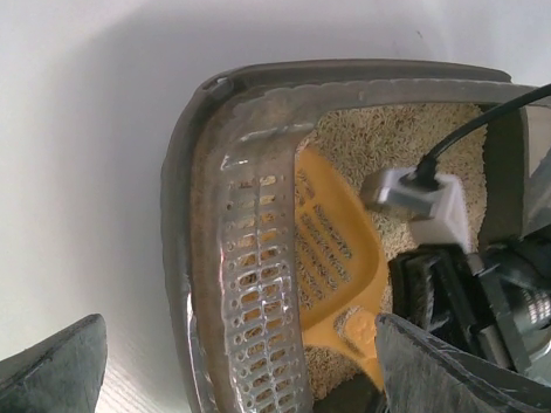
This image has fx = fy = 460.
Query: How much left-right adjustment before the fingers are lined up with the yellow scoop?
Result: Right: 6.4 cm
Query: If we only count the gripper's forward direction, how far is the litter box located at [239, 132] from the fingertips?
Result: 10.8 cm
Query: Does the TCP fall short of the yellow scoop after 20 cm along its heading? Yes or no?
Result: No
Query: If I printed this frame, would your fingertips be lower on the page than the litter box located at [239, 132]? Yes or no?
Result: Yes
